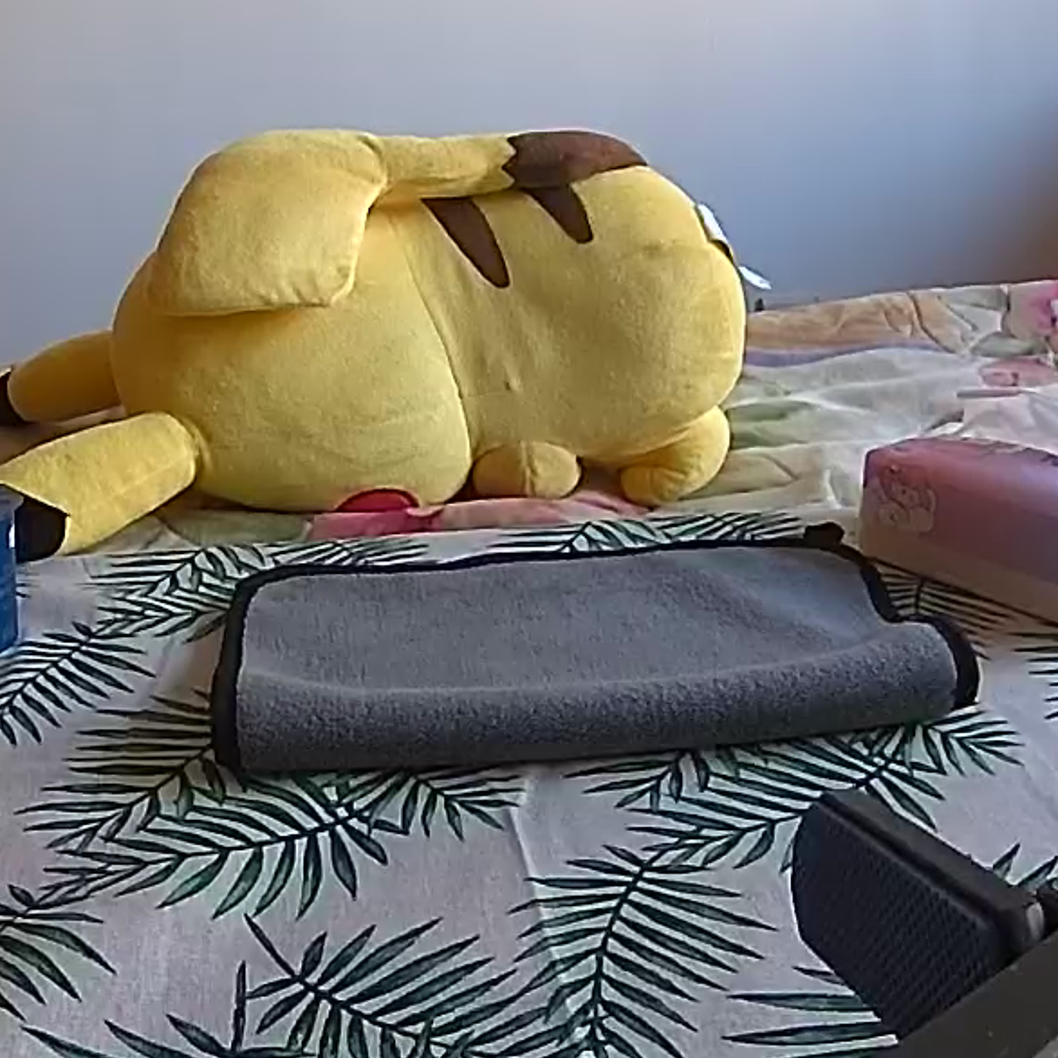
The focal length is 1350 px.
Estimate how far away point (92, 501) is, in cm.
70.9
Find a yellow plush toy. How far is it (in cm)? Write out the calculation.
Position in the image: (352, 313)
Endpoints: (346, 132), (374, 490)
Size in pixels = sqrt((374 - 346)^2 + (490 - 132)^2) = 359 px
Real size: about 21.6 cm
Distance = focal length * real size / size in pixels = 1350 * 21.6 / 359 = 81.2 cm
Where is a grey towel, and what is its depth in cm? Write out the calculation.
Position in the image: (663, 647)
Endpoints: (217, 681), (940, 627)
Size in pixels = sqrt((940 - 217)^2 + (681 - 627)^2) = 725 px
Real size: about 28.2 cm
Distance = focal length * real size / size in pixels = 1350 * 28.2 / 725 = 52.5 cm
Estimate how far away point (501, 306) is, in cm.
78.8
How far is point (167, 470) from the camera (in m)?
0.745
